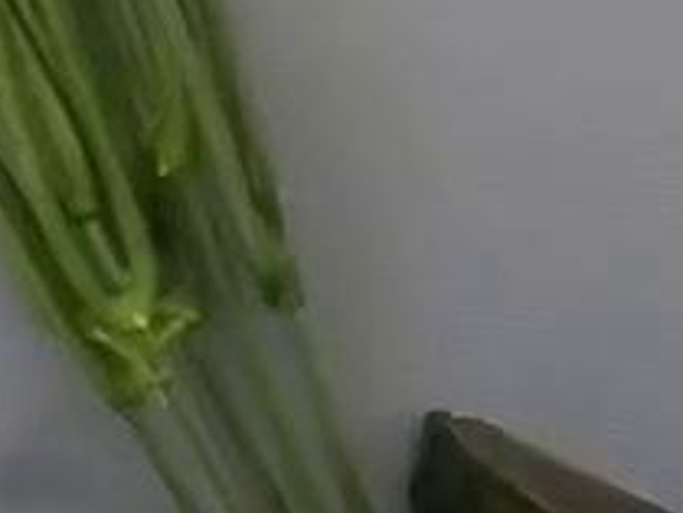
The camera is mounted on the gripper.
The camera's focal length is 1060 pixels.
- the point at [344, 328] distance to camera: 110mm.
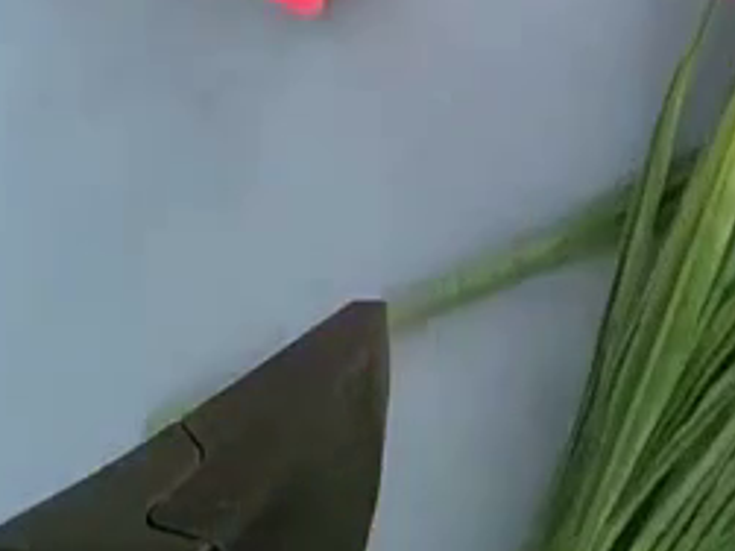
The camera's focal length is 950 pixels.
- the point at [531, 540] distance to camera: 170mm.
